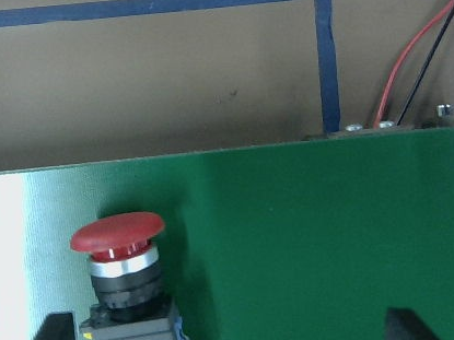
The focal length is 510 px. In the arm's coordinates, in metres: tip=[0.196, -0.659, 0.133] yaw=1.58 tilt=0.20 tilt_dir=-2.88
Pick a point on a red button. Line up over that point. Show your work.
Red button: pixel (115, 237)
Spot straight below the gripper: (224, 279)
Gap right in the picture ≈ -0.044 m
Gap up in the picture ≈ 0.022 m
Picture right, in the arm's axes = (cos(yaw), sin(yaw)) = (cos(1.58), sin(1.58)) = (-0.009, 1.000)
Picture up, in the arm's axes = (-sin(yaw), cos(yaw)) = (-1.000, -0.009)
Move = gap right × picture right + gap up × picture up = -0.044 × (-0.009, 1.000) + 0.022 × (-1.000, -0.009) = (-0.022, -0.044) m
New position = tip + move = (0.196, -0.659) + (-0.022, -0.044) = (0.174, -0.703) m
Distance to move = √((-0.022)² + (-0.044)²) = 0.049 m
Lined up to begin with (within 0.02 m)? 0.049 ≥ 0.02, so no
